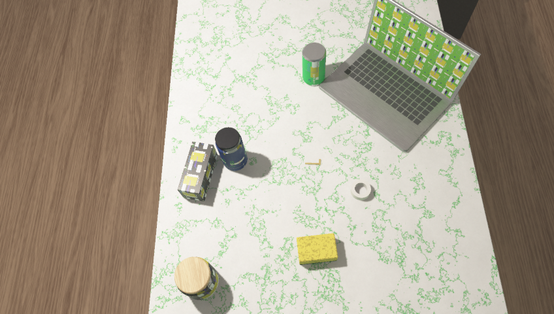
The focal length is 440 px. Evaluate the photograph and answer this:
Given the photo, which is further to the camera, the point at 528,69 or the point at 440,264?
the point at 528,69

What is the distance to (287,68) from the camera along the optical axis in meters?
1.324

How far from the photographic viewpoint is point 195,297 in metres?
1.021

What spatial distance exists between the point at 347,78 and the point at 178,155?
0.530 m

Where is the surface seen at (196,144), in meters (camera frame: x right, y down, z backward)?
(-0.212, -0.034, -1.166)

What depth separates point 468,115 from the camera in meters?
2.123

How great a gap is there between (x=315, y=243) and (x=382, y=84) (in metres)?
0.505

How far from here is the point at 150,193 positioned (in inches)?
81.14

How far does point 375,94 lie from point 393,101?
55 mm

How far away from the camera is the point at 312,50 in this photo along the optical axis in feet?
3.924

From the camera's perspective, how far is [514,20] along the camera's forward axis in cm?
233.7

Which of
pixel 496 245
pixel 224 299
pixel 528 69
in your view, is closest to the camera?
pixel 224 299

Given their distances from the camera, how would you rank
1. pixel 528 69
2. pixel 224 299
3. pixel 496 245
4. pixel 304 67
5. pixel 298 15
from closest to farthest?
1. pixel 224 299
2. pixel 304 67
3. pixel 298 15
4. pixel 496 245
5. pixel 528 69

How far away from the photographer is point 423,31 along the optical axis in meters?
1.135

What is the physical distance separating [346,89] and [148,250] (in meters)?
1.193

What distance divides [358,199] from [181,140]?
51.5cm

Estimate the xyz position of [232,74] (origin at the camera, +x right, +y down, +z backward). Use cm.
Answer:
(-13.3, -24.7, -132.7)

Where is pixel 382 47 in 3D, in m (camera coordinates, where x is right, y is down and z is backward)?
(0.307, -0.319, -1.284)

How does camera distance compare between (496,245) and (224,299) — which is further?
(496,245)

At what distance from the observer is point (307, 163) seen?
118.7 centimetres

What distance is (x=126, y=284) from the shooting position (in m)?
1.894

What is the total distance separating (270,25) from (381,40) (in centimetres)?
35.6
